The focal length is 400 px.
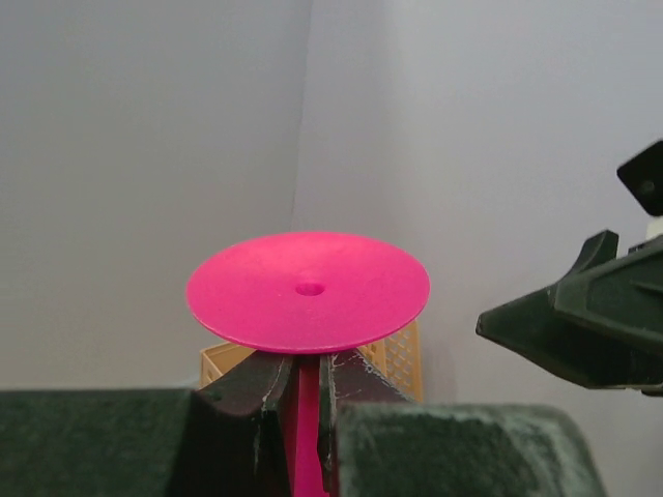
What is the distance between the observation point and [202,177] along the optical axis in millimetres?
703

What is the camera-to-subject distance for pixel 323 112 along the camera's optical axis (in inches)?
31.76

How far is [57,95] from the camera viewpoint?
49.8cm

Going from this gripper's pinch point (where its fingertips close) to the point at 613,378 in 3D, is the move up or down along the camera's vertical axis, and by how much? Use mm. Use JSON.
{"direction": "down", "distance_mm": 42}

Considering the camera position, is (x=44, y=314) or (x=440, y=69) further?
(x=440, y=69)

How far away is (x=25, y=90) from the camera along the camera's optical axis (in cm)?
47.2

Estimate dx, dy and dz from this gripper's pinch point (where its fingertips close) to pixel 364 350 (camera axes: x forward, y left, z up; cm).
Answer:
(48.6, -5.1, -13.0)

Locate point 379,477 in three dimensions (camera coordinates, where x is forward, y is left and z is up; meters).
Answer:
(0.030, -0.003, -0.017)

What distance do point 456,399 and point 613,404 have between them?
10.33 inches

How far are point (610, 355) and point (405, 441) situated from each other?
237 mm

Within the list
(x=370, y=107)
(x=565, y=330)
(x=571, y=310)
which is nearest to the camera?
(x=571, y=310)

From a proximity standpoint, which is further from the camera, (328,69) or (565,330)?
(328,69)

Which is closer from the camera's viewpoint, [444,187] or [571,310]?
[571,310]

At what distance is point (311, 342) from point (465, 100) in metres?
0.644

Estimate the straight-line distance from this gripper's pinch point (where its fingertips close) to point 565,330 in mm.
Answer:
160

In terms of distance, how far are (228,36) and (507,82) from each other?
44.7 centimetres

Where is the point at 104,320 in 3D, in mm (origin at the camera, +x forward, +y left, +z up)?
(644, 375, -110)

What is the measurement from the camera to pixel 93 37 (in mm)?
507

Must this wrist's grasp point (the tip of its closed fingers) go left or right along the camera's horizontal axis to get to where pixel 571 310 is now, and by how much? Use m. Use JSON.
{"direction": "right", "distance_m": 0.101}

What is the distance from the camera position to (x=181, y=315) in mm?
768

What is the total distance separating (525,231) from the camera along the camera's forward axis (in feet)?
2.082

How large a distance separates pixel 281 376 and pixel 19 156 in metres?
0.570

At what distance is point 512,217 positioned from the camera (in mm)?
642

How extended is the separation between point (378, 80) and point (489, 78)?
0.197 meters

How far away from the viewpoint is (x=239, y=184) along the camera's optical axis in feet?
2.536

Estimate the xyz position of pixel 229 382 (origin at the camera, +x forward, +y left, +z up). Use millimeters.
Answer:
(82, 22, -27)

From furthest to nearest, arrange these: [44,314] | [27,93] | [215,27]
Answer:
[215,27], [44,314], [27,93]
